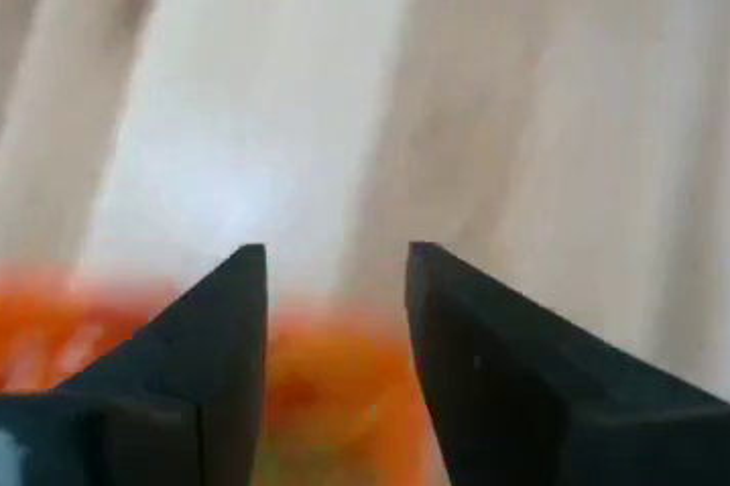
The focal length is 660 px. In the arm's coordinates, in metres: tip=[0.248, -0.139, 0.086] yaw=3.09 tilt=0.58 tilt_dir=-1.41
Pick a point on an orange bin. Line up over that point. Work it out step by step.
Orange bin: pixel (340, 458)
Going straight down, the gripper lands at: (361, 289)
Gap right in the picture ≈ -0.007 m
Gap up in the picture ≈ -0.047 m
Picture right, in the arm's axes = (cos(yaw), sin(yaw)) = (cos(3.09), sin(3.09)) = (-0.999, 0.052)
Picture up, in the arm's axes = (-sin(yaw), cos(yaw)) = (-0.052, -0.999)
Move = gap right × picture right + gap up × picture up = -0.007 × (-0.999, 0.052) + (-0.047) × (-0.052, -0.999) = (0.009, 0.047) m
Target = tip + move = (0.248, -0.139) + (0.009, 0.047) = (0.257, -0.092) m
Length of the move = √(0.009² + 0.047²) = 0.048 m
Lined up before the move (within 0.02 m)? 0.048 ≥ 0.02, so no
